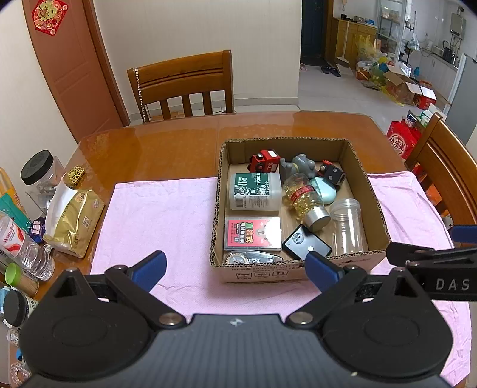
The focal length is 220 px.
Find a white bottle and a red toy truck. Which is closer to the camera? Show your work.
White bottle: at (255, 191), depth ≈ 34.3 cm
Red toy truck: at (264, 160), depth ≈ 38.7 cm
Comparison: 34.3 < 38.7
Closer to the camera: white bottle
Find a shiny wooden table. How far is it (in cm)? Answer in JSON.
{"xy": [149, 149], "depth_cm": 53.1}
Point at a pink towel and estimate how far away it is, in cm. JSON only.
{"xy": [155, 215], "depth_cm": 40.4}
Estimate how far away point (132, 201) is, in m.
0.428
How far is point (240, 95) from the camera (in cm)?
202.3
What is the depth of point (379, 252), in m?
0.248
